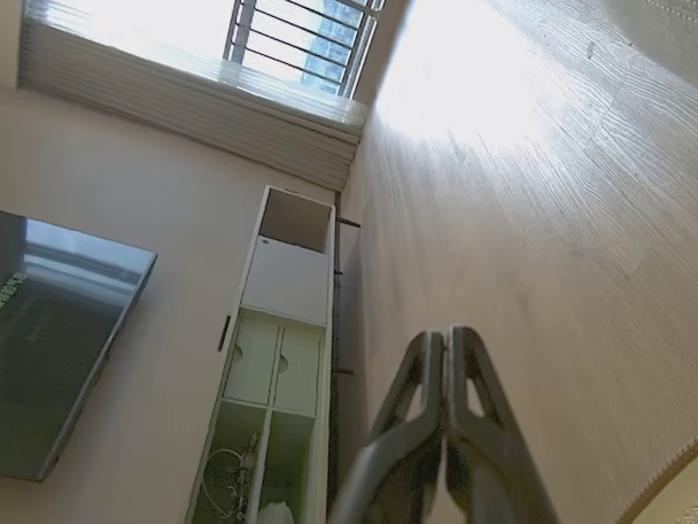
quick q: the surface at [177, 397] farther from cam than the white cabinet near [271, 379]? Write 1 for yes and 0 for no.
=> 1
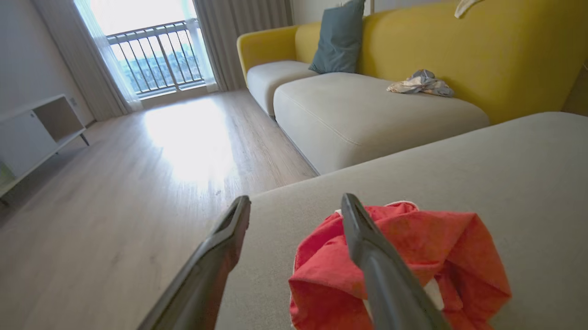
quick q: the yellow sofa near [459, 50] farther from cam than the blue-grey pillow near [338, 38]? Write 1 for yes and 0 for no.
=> 0
